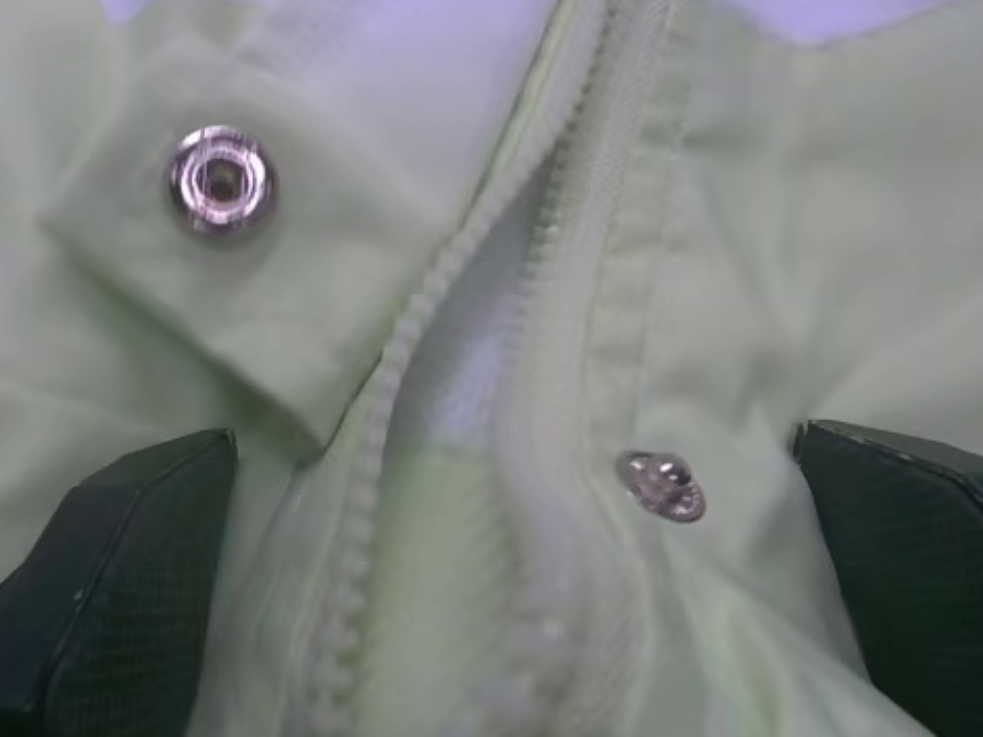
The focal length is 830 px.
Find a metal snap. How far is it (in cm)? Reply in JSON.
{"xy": [222, 174], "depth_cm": 9.0}
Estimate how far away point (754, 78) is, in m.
0.111
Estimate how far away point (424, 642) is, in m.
0.076
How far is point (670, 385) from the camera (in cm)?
9.7
